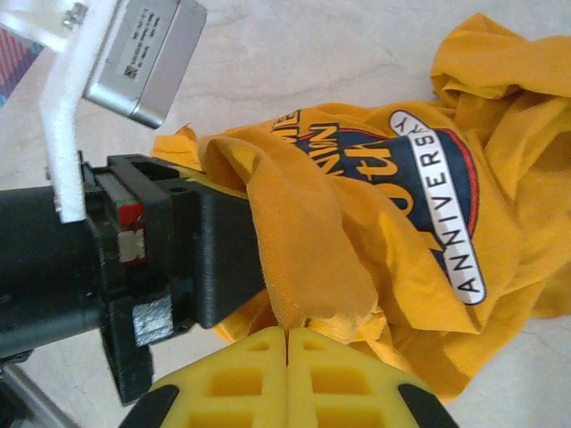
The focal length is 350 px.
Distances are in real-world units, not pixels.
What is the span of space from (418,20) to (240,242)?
1.092 ft

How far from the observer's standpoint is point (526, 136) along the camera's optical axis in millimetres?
208

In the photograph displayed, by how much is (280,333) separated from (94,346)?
32.1cm

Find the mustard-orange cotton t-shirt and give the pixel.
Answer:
(308, 222)

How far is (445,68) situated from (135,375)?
0.905ft

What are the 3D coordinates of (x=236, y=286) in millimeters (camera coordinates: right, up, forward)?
(-18, -29, 140)

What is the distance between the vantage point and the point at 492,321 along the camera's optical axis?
0.225 m

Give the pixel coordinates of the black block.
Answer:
[219,259]

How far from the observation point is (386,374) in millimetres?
66

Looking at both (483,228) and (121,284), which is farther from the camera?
(483,228)

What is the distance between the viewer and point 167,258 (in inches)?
4.17

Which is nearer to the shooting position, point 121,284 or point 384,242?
point 121,284

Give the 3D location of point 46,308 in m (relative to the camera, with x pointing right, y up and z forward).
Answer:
(-0.075, -0.030, 0.110)

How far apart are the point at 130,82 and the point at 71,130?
21mm

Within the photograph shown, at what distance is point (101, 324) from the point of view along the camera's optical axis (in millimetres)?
118

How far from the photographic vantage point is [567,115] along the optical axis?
0.213 m

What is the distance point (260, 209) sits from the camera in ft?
0.400

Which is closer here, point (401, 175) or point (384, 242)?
point (384, 242)

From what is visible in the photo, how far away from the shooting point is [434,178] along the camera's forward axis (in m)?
0.230
